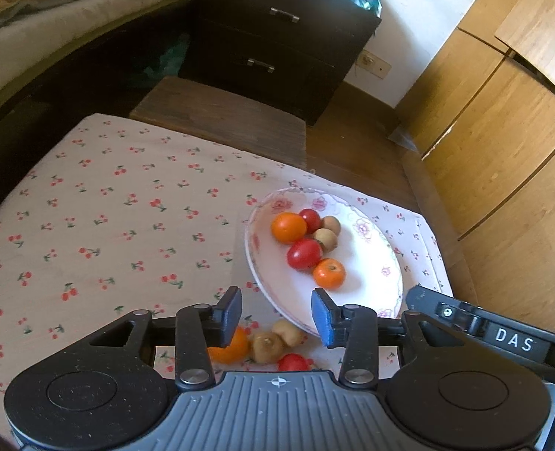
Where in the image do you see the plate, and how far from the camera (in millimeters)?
(365, 294), 297 millimeters

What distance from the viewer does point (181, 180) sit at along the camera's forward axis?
1.016 feet

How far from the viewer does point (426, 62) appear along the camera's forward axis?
106.8cm

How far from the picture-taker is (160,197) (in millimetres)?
282

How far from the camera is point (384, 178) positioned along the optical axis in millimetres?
1041

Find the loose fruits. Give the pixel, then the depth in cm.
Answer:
[267,344], 20.6 cm

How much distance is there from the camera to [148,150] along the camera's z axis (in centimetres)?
31.6

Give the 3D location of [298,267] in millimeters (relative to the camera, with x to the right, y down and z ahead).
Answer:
(20, 41, 276)

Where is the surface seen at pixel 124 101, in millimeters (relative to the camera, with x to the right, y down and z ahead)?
(-341, -278, 514)

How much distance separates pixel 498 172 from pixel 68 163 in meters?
1.022

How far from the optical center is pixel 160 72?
0.727m

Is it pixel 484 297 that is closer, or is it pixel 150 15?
pixel 150 15

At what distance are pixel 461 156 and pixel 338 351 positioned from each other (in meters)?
0.914

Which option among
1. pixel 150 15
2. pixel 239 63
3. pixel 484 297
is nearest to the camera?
pixel 150 15

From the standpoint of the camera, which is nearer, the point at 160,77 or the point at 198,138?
the point at 198,138

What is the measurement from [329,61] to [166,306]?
0.898 metres

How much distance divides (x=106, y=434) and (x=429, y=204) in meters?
1.115

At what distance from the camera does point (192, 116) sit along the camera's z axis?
38.6 cm

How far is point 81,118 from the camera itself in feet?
1.122
